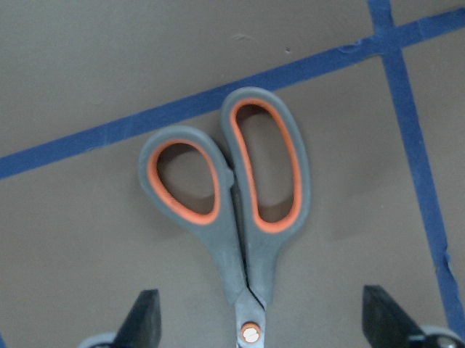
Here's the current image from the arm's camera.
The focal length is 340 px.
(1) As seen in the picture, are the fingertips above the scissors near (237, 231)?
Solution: No.
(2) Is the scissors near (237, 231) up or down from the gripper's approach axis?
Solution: Go up.
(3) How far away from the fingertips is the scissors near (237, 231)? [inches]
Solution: That's about 1.3in.
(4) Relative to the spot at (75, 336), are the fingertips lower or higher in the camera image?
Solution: The fingertips are higher in the camera image.
